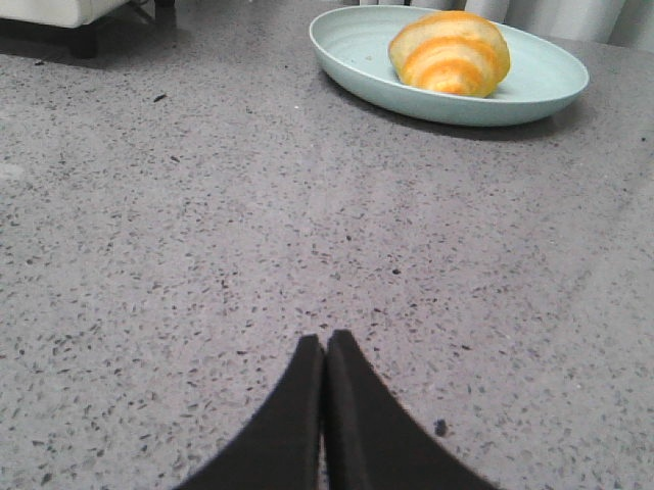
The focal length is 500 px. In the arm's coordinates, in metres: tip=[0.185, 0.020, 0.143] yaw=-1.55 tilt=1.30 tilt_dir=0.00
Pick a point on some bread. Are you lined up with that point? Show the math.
Bread: at (453, 51)
Where the gripper would land if lowered vertically: (324, 459)
Error right in the image: about 0.081 m
Error up in the image: about 0.250 m
Image right, in the arm's axes = (cos(yaw), sin(yaw)) = (cos(-1.55), sin(-1.55)) = (0.021, -1.000)
Image up, in the arm's axes = (-sin(yaw), cos(yaw)) = (1.000, 0.021)
Move = error right * image right + error up * image up = 0.081 * (0.021, -1.000) + 0.250 * (1.000, 0.021) = (0.252, -0.076) m
Goal = tip + move = (0.185, 0.020) + (0.252, -0.076) = (0.437, -0.056) m
Length of the move = sqrt(0.252^2 + (-0.076)^2) = 0.263 m
Lined up (within 0.02 m)? 0.263 >= 0.02, so no
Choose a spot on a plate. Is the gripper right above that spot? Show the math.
Plate: at (546, 79)
Where the gripper would land if lowered vertically: (324, 459)
Error right in the image: about 0.171 m
Error up in the image: about 0.305 m
Image right, in the arm's axes = (cos(yaw), sin(yaw)) = (cos(-1.55), sin(-1.55)) = (0.021, -1.000)
Image up, in the arm's axes = (-sin(yaw), cos(yaw)) = (1.000, 0.021)
Move = error right * image right + error up * image up = 0.171 * (0.021, -1.000) + 0.305 * (1.000, 0.021) = (0.309, -0.165) m
Goal = tip + move = (0.185, 0.020) + (0.309, -0.165) = (0.494, -0.145) m
Length of the move = sqrt(0.309^2 + (-0.165)^2) = 0.350 m
Lined up (within 0.02 m)? 0.350 >= 0.02, so no
